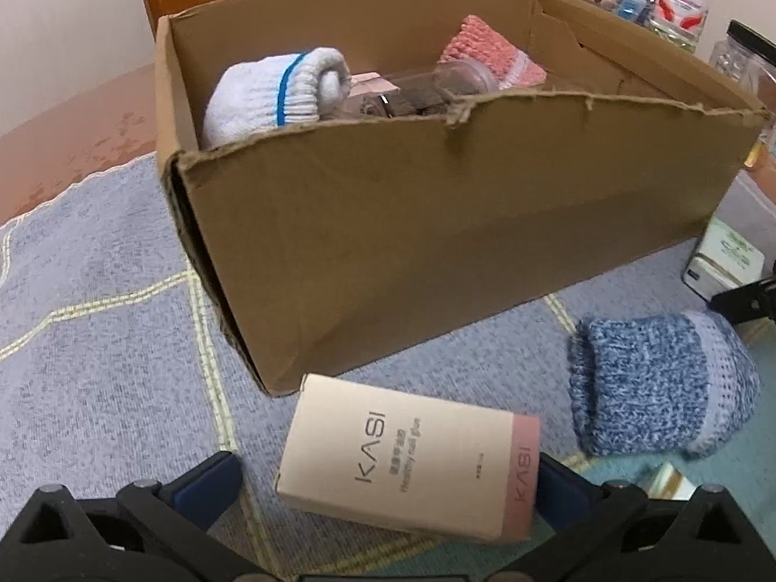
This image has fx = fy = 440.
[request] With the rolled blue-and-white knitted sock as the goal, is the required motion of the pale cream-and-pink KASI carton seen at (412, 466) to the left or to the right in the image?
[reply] Right
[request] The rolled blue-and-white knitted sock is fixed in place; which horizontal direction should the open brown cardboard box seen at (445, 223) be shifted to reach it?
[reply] Right
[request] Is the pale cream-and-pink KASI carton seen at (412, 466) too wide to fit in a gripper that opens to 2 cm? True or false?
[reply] True
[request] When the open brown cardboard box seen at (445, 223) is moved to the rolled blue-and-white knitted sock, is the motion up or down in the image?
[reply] Down
